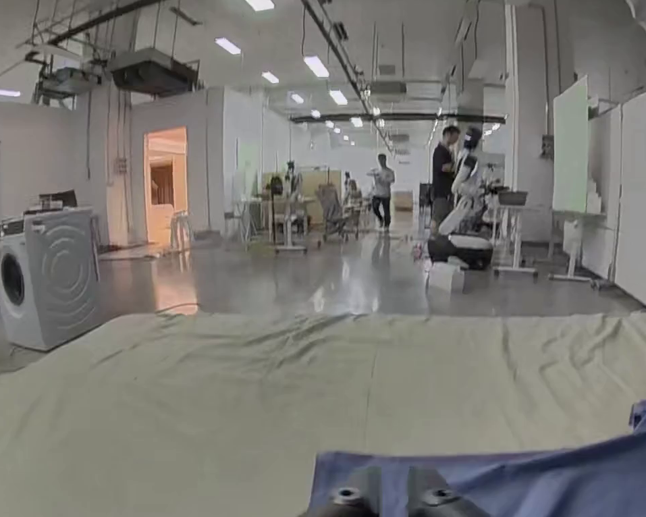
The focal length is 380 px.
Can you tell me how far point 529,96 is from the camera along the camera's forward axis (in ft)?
16.769

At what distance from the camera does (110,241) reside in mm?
6813

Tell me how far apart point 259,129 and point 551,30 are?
5.909 metres

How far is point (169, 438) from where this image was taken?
0.508 meters

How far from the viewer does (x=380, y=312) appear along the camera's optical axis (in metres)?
2.766

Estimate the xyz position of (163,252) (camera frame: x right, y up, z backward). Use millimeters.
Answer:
(-2644, 140, -6079)

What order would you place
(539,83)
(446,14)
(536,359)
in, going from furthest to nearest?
(446,14), (539,83), (536,359)

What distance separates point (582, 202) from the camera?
10.527ft

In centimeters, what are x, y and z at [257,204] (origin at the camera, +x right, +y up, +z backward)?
(-121.7, 100.5, -705.5)

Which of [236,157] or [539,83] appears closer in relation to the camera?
[539,83]

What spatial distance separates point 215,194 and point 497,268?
5252 millimetres

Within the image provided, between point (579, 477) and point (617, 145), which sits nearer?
point (579, 477)

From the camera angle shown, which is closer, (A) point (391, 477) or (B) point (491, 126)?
(A) point (391, 477)

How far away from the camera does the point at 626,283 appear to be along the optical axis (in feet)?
8.579

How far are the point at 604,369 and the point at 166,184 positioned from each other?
26.329 feet

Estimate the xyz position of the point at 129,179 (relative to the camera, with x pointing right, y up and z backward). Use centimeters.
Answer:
(-394.5, 165.2, -720.5)

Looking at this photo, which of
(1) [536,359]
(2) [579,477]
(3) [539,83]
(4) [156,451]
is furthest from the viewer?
(3) [539,83]

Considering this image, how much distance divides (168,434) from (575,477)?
56.6 centimetres

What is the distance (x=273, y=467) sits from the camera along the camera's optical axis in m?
0.441

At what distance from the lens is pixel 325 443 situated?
1.603ft

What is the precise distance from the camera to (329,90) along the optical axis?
779.6 centimetres

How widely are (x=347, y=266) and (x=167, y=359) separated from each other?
3.731 meters

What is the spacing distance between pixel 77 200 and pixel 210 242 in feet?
9.739
